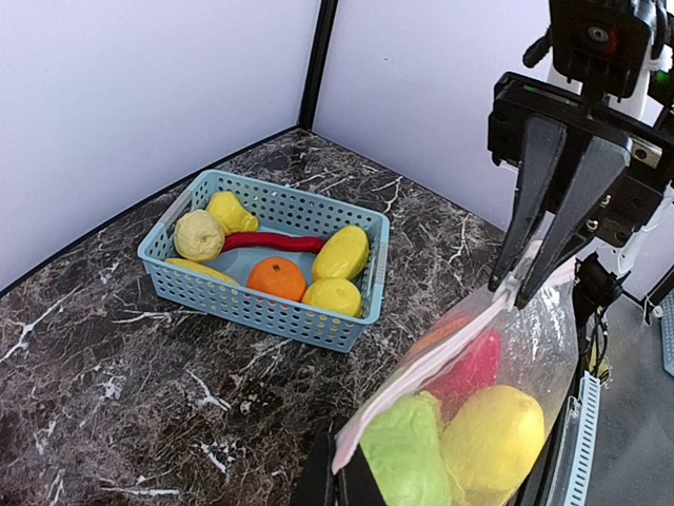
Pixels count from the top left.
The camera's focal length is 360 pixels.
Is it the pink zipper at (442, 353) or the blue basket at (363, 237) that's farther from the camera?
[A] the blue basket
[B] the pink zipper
[A] the blue basket
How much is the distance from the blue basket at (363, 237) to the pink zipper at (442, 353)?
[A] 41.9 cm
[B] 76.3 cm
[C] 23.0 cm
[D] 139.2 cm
[A] 41.9 cm
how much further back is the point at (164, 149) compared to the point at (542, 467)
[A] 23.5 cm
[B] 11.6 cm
[A] 23.5 cm
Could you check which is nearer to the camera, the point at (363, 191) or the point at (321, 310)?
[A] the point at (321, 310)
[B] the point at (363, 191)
[A] the point at (321, 310)
